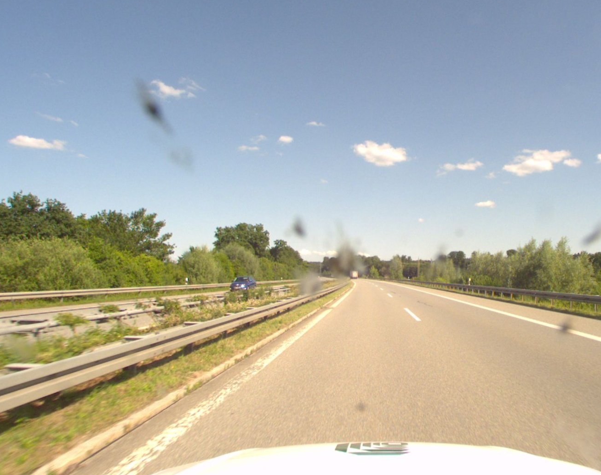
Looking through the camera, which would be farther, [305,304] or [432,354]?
[305,304]

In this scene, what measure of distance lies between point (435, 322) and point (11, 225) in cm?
4666

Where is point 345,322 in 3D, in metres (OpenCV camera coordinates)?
(1.59, 2.83, 14.78)

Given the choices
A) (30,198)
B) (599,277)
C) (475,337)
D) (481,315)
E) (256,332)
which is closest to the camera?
(475,337)

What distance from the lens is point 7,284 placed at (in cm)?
2879

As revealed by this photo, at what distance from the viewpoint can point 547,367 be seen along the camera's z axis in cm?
656

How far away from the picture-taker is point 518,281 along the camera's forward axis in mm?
36654

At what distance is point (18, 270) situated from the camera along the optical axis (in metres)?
29.6

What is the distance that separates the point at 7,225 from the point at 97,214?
19.8 m

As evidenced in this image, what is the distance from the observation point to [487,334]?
10.7m

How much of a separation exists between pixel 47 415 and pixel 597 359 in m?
8.00

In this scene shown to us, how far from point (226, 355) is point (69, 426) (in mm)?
3874

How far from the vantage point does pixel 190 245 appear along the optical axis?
2545 inches

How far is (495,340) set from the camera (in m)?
9.71

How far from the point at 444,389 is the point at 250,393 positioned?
102 inches

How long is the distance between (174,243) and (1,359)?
221 feet

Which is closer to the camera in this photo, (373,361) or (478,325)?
(373,361)

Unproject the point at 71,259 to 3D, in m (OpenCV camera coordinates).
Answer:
(-14.35, 1.54, 31.21)

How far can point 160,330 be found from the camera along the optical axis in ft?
25.3

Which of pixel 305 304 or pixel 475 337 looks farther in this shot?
pixel 305 304

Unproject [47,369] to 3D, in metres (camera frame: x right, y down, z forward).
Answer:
(-2.29, 1.23, 4.44)

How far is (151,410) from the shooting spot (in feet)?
16.7

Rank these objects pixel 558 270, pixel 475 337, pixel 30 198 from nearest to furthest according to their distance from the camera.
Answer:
pixel 475 337 < pixel 558 270 < pixel 30 198
